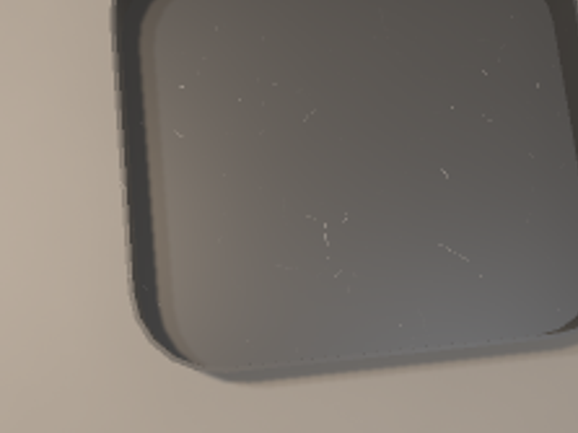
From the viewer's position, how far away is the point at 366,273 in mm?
276

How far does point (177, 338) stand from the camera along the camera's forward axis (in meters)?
0.259

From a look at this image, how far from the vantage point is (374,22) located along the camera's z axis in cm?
30.9

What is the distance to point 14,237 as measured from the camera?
266 millimetres

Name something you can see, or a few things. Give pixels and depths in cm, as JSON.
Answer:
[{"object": "tray", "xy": [356, 149], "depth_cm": 29.1}]

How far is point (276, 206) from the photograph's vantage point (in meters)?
0.280
